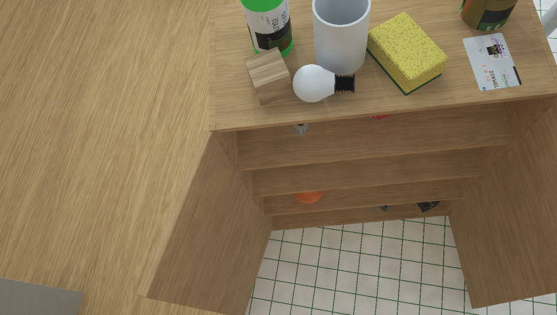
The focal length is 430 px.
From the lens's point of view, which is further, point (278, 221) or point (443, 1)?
point (278, 221)

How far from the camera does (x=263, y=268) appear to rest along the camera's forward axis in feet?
3.69

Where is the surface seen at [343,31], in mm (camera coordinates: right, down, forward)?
(77, -151, 517)

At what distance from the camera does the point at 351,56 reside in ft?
1.86

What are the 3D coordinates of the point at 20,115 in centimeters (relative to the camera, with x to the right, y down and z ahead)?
(-143.6, -23.2, 241.5)

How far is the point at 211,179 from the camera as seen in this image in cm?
63.8

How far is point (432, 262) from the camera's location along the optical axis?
108.2 centimetres

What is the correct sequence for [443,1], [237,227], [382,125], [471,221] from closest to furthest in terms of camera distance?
[443,1] < [382,125] < [237,227] < [471,221]

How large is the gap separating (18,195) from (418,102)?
2256mm

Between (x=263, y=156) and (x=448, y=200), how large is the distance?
0.58 m

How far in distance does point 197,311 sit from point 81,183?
2.948ft

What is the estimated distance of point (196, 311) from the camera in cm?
190.0

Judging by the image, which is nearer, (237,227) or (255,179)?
(237,227)

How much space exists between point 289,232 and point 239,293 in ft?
0.78

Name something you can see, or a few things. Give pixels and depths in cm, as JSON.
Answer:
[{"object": "card", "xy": [491, 62], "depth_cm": 58.4}, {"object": "bulb", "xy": [320, 83], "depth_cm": 55.4}, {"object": "sponge", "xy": [406, 53], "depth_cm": 55.9}, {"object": "block", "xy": [268, 75], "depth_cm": 56.2}]

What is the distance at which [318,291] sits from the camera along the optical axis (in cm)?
108.8

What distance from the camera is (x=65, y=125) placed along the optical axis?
2.36 metres

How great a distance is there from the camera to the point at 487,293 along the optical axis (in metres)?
0.92
